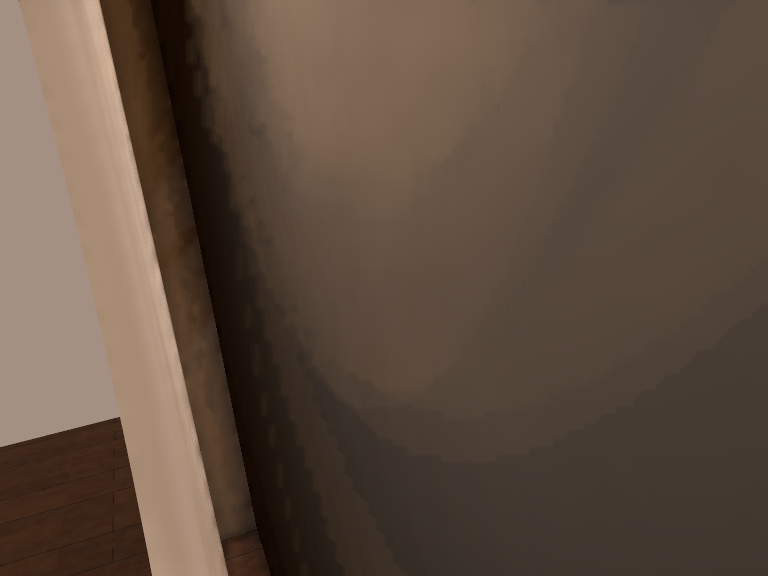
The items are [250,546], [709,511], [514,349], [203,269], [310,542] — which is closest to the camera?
[709,511]

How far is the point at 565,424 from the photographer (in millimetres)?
250

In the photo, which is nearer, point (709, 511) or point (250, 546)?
point (709, 511)

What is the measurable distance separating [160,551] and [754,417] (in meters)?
0.175

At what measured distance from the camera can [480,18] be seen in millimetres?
246

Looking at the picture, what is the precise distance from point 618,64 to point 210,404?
218.3 cm

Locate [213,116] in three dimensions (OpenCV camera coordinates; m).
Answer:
(-0.269, -0.271, 1.060)

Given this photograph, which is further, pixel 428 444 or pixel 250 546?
pixel 250 546

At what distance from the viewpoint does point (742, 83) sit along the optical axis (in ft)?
0.486

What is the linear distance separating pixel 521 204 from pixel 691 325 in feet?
0.279

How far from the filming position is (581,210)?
0.213 meters

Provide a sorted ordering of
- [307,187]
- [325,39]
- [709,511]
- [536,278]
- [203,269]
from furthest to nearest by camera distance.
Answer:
[203,269], [307,187], [325,39], [536,278], [709,511]

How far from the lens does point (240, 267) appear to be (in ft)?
3.771

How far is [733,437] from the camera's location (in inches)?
6.80

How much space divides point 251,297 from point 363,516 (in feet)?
1.780

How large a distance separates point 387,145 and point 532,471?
18.4 cm

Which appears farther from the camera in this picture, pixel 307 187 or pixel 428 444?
pixel 307 187

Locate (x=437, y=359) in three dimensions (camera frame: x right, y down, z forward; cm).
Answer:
(2.9, 3.8, 36.0)

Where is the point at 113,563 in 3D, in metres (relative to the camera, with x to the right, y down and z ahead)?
(-0.936, 0.954, 2.321)

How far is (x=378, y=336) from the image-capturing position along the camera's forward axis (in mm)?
455

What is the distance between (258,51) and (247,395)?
107.5cm

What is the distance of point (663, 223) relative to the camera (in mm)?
180

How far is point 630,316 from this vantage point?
0.201m
